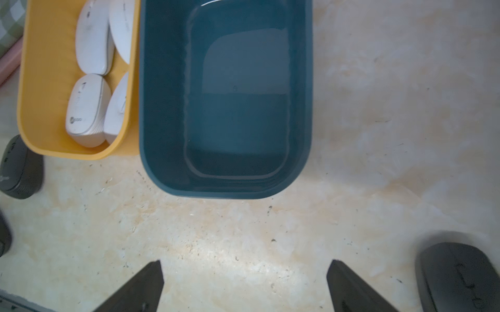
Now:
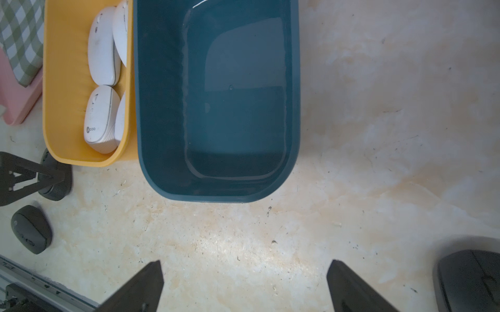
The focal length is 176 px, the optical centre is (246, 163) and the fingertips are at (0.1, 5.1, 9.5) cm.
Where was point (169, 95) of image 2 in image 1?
[171, 90]
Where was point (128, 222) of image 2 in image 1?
[113, 223]
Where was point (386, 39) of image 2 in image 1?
[378, 59]
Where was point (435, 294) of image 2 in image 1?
[417, 283]
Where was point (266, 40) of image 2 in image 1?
[271, 47]
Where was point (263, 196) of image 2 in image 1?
[269, 194]
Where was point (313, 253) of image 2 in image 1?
[311, 250]
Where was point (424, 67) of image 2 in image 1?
[409, 86]
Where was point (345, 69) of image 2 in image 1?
[342, 81]
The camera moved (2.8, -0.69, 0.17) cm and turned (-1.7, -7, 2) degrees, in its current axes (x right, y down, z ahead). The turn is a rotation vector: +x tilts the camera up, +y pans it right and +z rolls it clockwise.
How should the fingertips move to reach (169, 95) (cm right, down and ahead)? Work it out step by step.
In image 1: (171, 90)
Lens distortion: small
Corrected for the turn = (171, 90) rotated by (1.7, 7, -2) degrees = (192, 89)
Disparity in x = 192 − 169 = 23 px
Pixels from centre = 192 − 246 = -54 px
Depth = (focal length × move right − pixels from centre × move ahead) ÷ disparity = (176 × 2.8 − (-54) × 0.17) ÷ 23 = (492.8 − (-9.18)) ÷ 23 = 501.98 ÷ 23 = 21.8 cm
Right of the camera ≈ -9.6 cm
Down from the camera ≈ -8.0 cm
Offset = (right, down, depth) − fingertips = (-9.6, -8.0, 21.8) − (0.1, 5.1, 9.5) = (-9.7, -13.1, 12.3) cm
Is that point where the fingertips would close? no
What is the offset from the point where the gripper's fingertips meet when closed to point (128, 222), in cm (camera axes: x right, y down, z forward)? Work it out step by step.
In image 1: (113, 223)
Lens distortion: small
Corrected for the turn = (113, 223) rotated by (1.7, 7, -2) degrees = (147, 217)
Disparity in x = 147 − 128 = 19 px
Pixels from centre = 147 − 246 = -99 px
Depth = (focal length × move right − pixels from centre × move ahead) ÷ disparity = (176 × 2.8 − (-99) × 0.17) ÷ 19 = (492.8 − (-16.83)) ÷ 19 = 509.63 ÷ 19 = 26.8 cm
Right of the camera ≈ -18.0 cm
Down from the camera ≈ 8.3 cm
Offset = (right, down, depth) − fingertips = (-18.0, 8.3, 26.8) − (0.1, 5.1, 9.5) = (-18.1, 3.2, 17.3) cm
Is that point where the fingertips would close? no
